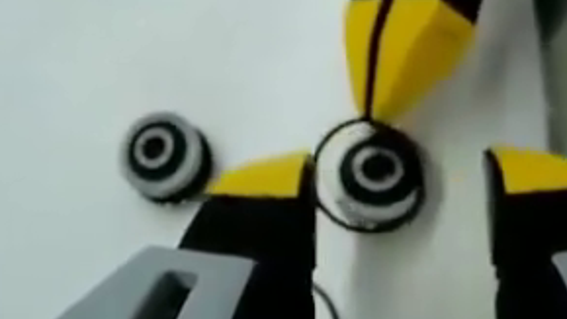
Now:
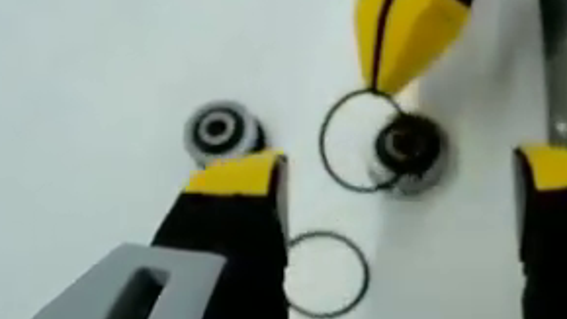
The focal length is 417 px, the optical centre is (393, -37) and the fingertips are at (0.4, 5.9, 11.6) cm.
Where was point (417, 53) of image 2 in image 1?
[416, 78]
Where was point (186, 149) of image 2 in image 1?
[121, 174]
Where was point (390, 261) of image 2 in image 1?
[365, 306]
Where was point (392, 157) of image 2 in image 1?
[361, 186]
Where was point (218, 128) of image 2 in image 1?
[156, 147]
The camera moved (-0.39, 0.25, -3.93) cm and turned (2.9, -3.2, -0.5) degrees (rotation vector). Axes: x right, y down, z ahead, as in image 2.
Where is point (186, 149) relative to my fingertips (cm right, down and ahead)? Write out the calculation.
Same point in image 1: (121, 174)
Lens distortion: too large to triangulate
Estimated depth ≈ 18.0 cm
Right of the camera ≈ -10.7 cm
Down from the camera ≈ 9.6 cm
Offset = (right, down, depth) - fingertips = (-10.7, 9.6, 18.0) - (0.4, 5.9, 11.6) = (-11.1, 3.7, 6.4) cm
Would the fingertips close on that exact spot? no
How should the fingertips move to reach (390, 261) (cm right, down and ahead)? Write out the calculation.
Same point in image 1: (365, 306)
Lens distortion: too large to triangulate
Estimated depth ≈ 15.3 cm
Right of the camera ≈ -0.2 cm
Down from the camera ≈ 13.4 cm
Offset = (right, down, depth) - fingertips = (-0.2, 13.4, 15.3) - (0.4, 5.9, 11.6) = (-0.6, 7.5, 3.7) cm
Would the fingertips close on that exact spot? no
